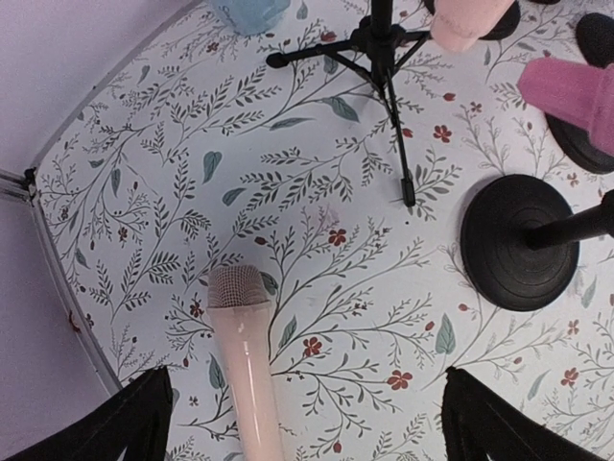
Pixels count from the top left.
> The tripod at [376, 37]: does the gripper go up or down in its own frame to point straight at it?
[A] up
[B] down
A
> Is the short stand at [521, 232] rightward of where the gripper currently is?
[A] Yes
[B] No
A
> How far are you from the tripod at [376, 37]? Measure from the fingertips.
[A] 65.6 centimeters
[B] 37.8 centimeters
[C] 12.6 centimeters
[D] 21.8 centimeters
D
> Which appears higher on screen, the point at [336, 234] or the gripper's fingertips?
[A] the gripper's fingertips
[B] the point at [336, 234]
B
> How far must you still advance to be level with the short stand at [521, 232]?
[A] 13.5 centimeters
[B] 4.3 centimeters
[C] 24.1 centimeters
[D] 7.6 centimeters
A
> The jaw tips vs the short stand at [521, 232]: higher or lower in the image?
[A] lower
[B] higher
A
